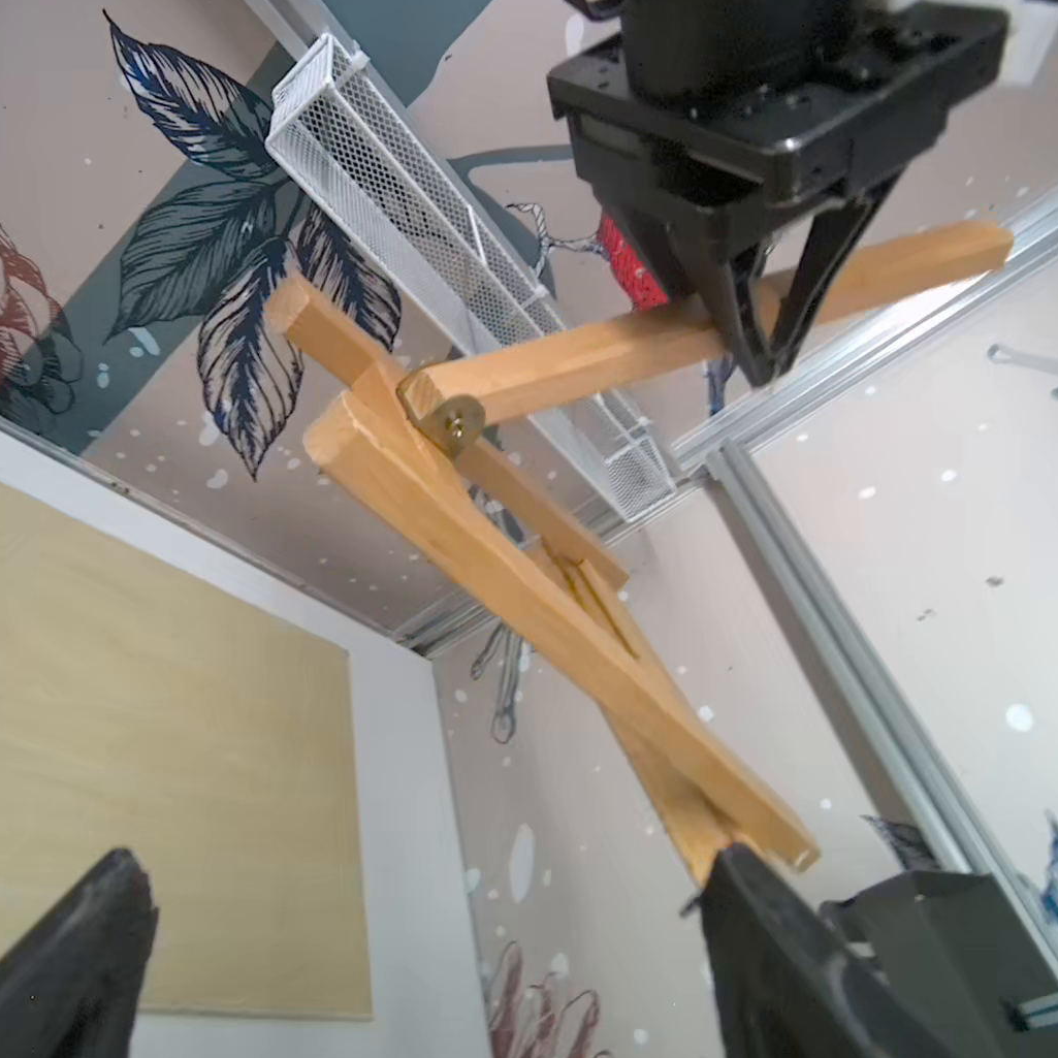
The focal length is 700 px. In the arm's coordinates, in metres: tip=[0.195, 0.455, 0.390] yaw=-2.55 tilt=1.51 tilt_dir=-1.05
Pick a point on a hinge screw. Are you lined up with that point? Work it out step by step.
Hinge screw: pixel (454, 420)
Where the gripper would land if lowered straight down: left of the image
Error right in the image ≈ 0.002 m
Error up in the image ≈ 0.127 m
Image right, in the arm's axes = (cos(yaw), sin(yaw)) = (cos(-2.55), sin(-2.55)) = (-0.830, -0.558)
Image up, in the arm's axes = (-sin(yaw), cos(yaw)) = (0.558, -0.830)
Move = error right · image right + error up · image up = 0.002 · (-0.830, -0.558) + 0.127 · (0.558, -0.830) = (0.069, -0.107) m
Target = tip + move = (0.195, 0.455) + (0.069, -0.107) = (0.264, 0.348) m
Length of the move = √(0.069² + (-0.107)²) = 0.127 m
Lined up (within 0.02 m)? 0.127 ≥ 0.02, so no
